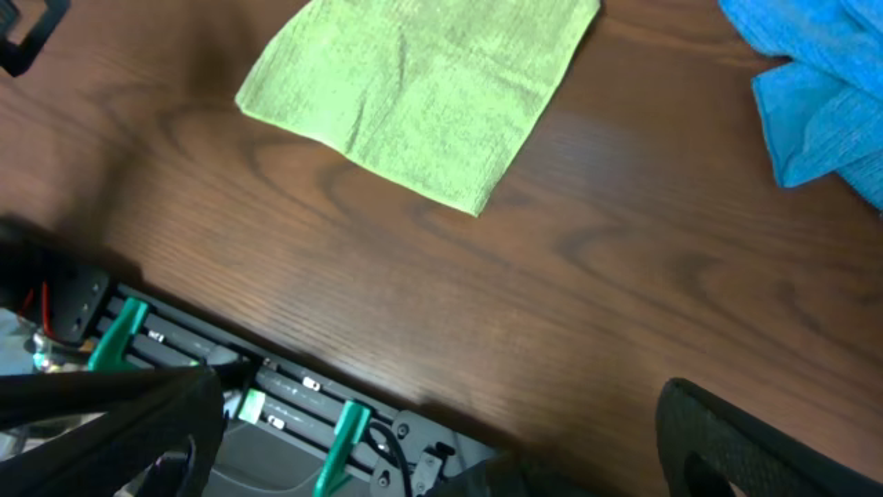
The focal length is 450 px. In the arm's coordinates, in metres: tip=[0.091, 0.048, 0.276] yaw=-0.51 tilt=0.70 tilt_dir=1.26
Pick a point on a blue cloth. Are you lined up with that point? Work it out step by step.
Blue cloth: pixel (820, 94)
Going straight down, the gripper lands at: (495, 377)
Error right in the image ≈ 0.270 m
Error up in the image ≈ 0.224 m
Image right, in the arm's axes = (cos(yaw), sin(yaw)) = (cos(-0.51), sin(-0.51)) = (0.873, -0.488)
Image up, in the arm's axes = (-sin(yaw), cos(yaw)) = (0.488, 0.873)
Move = error right · image right + error up · image up = 0.270 · (0.873, -0.488) + 0.224 · (0.488, 0.873) = (0.345, 0.064) m
Goal = tip + move = (0.091, 0.048) + (0.345, 0.064) = (0.436, 0.112) m
Length of the move = √(0.345² + 0.064²) = 0.351 m
Lined up (within 0.02 m)? 0.351 ≥ 0.02, so no
